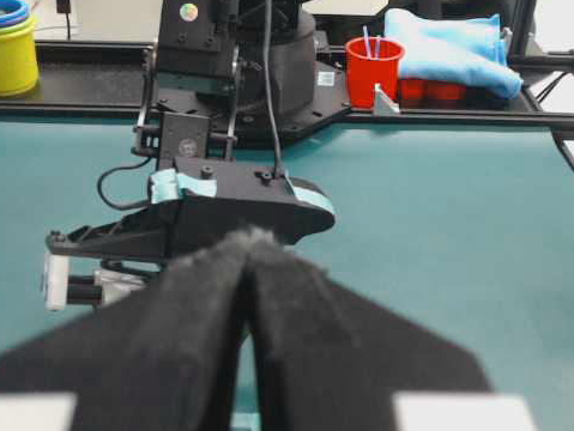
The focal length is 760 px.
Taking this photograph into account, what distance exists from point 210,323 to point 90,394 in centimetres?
1.8

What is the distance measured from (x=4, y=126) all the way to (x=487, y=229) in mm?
511

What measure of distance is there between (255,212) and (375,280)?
0.735 ft

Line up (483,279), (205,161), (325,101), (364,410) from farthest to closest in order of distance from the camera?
(325,101)
(483,279)
(205,161)
(364,410)

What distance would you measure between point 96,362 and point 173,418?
0.011 meters

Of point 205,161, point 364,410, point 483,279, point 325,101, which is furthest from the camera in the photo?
point 325,101

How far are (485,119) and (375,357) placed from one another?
32.78 inches

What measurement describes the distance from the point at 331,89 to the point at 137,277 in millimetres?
467

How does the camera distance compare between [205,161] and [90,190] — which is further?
[90,190]

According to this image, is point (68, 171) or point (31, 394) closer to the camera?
point (31, 394)

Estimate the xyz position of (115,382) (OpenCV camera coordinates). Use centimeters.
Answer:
(-1.5, 1.4, 6.5)

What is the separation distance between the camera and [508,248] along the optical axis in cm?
67.2

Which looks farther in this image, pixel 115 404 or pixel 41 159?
pixel 41 159

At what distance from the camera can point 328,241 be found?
670 millimetres

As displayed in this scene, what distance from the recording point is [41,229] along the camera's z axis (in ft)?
2.184

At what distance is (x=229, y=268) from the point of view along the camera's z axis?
0.320 ft

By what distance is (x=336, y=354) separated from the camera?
0.068m

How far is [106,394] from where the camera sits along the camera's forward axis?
2.49 inches

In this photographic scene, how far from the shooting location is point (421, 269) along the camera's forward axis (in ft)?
2.105

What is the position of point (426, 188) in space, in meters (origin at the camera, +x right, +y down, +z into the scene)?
(0.135, -0.026, 0.751)

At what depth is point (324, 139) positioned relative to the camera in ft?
2.712

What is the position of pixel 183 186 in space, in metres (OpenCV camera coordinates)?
(-0.057, -0.016, 0.417)

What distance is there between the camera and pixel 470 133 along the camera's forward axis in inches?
33.37
